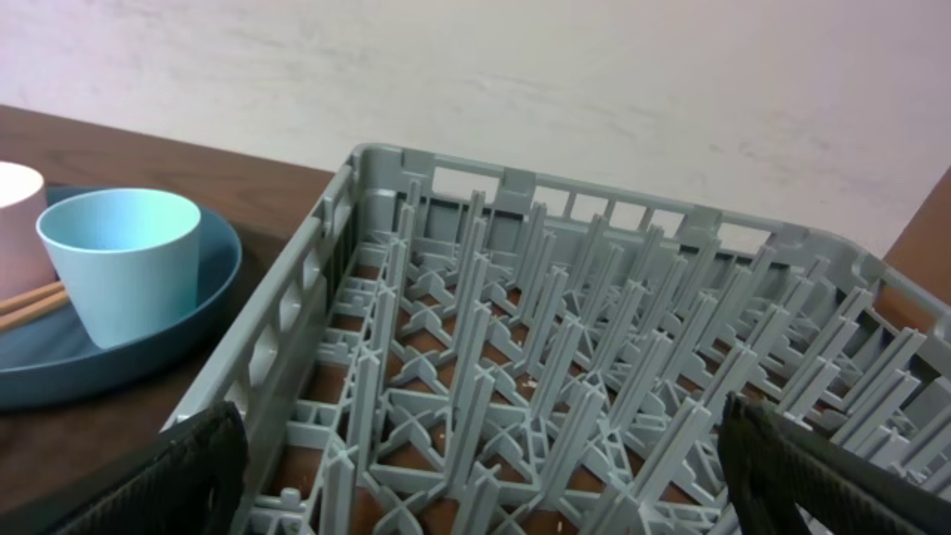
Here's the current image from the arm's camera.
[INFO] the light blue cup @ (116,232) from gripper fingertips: 11.7 inches
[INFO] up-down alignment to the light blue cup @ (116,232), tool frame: down: 1.2 inches
